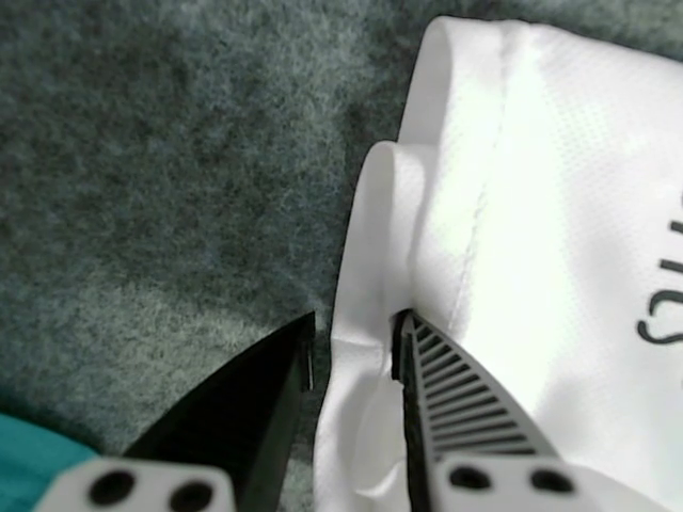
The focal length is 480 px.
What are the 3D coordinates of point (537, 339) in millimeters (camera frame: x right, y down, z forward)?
(57, 25, 136)

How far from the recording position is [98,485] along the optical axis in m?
0.071

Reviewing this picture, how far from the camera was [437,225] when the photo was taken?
0.394 ft

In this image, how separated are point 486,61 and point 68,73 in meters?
0.093

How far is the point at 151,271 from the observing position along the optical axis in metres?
0.125

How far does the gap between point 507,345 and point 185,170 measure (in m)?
0.097

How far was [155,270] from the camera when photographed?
125 millimetres

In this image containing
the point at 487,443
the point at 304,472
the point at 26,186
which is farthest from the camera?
the point at 304,472

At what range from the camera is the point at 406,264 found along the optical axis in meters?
0.126

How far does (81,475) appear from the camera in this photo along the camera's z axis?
0.235 feet

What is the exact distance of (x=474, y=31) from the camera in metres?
0.109

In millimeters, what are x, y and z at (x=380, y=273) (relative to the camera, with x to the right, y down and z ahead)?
(12, 6, 128)

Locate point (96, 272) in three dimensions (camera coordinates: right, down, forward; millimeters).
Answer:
(-61, 5, 125)

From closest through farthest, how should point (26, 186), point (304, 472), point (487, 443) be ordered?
point (487, 443) → point (26, 186) → point (304, 472)

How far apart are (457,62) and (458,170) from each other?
0.080ft

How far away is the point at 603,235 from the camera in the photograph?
0.124m

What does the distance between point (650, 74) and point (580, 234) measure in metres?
0.040

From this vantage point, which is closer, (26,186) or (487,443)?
(487,443)

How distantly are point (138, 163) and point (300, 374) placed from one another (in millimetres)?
63

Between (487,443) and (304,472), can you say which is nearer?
(487,443)

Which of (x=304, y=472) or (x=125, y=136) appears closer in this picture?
(x=125, y=136)

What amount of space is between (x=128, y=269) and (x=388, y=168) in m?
0.071

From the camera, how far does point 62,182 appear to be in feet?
0.379
